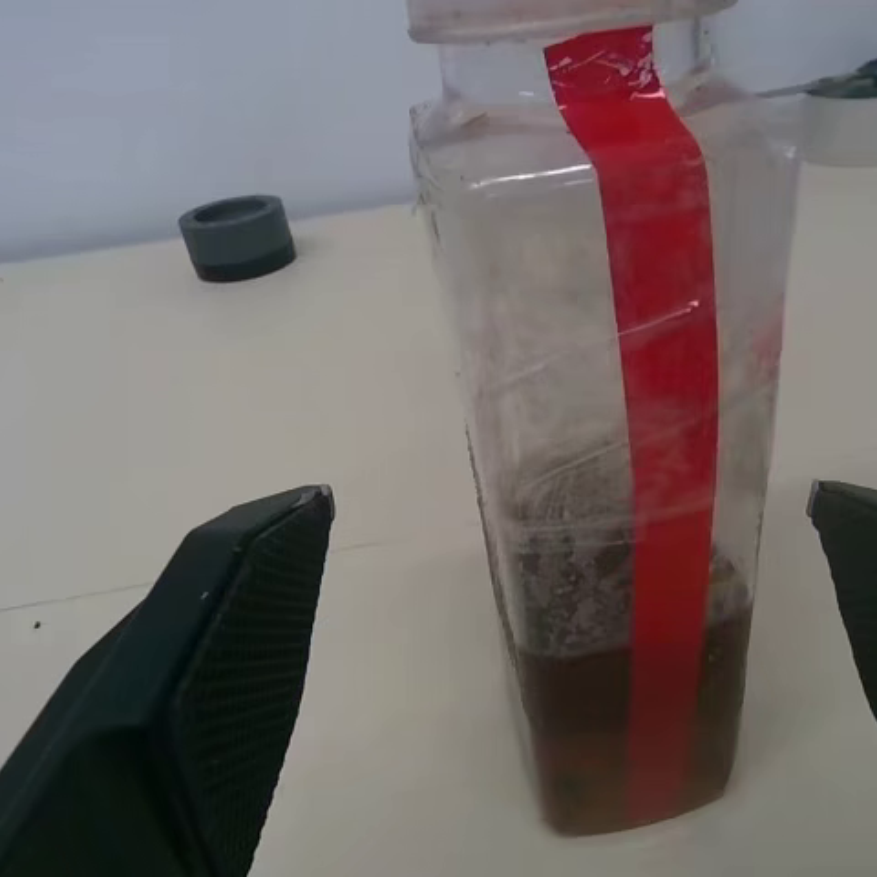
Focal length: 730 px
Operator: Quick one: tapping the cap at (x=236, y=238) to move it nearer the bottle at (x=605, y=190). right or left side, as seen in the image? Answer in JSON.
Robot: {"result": "left"}
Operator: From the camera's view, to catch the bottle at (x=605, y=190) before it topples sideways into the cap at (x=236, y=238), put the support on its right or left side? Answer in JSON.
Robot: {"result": "left"}
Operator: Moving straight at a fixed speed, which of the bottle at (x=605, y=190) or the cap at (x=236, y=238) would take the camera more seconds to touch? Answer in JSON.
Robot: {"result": "the cap"}
